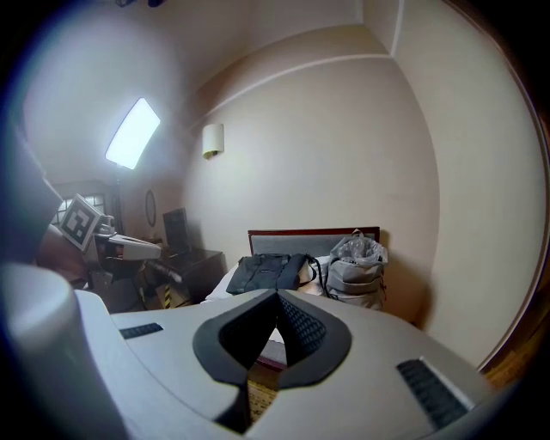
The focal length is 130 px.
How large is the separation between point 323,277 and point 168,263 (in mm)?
1317

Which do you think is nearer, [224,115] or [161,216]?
[224,115]

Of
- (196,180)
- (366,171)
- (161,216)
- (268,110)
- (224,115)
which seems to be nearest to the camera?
(366,171)

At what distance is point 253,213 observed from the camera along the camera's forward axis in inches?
38.82

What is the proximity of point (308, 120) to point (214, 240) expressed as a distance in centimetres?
133.0

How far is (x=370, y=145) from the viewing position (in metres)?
0.583

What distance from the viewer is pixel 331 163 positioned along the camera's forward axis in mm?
700

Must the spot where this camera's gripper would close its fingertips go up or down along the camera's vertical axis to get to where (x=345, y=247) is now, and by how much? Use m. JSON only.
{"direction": "down", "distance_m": 0.063}

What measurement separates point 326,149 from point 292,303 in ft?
2.810

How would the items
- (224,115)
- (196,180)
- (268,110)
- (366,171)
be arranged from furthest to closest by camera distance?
(196,180) → (224,115) → (268,110) → (366,171)

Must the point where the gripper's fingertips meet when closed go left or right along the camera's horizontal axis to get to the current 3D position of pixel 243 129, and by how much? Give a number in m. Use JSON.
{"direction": "left", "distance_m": 0.248}

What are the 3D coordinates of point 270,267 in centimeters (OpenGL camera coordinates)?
(-2.5, -26.7, -77.2)

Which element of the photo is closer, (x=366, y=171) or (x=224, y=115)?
(x=366, y=171)

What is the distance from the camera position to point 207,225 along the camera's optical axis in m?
1.290

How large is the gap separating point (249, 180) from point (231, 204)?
0.909 feet

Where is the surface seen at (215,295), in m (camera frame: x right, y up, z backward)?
(-0.391, -0.470, -0.753)

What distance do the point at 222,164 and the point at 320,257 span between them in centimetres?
111.0

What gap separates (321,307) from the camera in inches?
2.89

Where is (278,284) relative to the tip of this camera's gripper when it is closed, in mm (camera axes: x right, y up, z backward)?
(24, -235, -484)

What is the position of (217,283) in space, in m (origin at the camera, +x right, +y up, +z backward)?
(-0.585, -0.611, -1.213)

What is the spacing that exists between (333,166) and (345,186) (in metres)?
0.141

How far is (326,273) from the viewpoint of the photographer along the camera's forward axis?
0.671 meters

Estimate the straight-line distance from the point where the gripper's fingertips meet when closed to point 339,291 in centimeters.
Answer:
56.6

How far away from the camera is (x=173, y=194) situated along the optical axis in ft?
5.254

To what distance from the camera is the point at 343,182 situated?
2.265 feet

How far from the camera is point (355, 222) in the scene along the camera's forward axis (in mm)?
694
